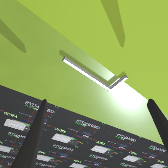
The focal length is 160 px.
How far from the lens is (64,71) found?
0.381 ft

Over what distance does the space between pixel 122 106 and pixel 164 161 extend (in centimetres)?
192.5

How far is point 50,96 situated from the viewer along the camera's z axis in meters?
0.132

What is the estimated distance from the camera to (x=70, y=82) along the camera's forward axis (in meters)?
0.123

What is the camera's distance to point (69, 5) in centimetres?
8.6

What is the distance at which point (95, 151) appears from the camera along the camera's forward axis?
1480 mm

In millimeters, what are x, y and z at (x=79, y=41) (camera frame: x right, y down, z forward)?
(-3, -27, 100)

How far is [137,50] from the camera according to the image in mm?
109

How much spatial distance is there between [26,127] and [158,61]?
1217 mm

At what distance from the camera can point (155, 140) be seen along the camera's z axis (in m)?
0.189

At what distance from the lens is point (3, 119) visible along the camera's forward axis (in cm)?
109.4

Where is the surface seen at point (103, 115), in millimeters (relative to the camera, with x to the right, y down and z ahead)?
(18, 30, 152)
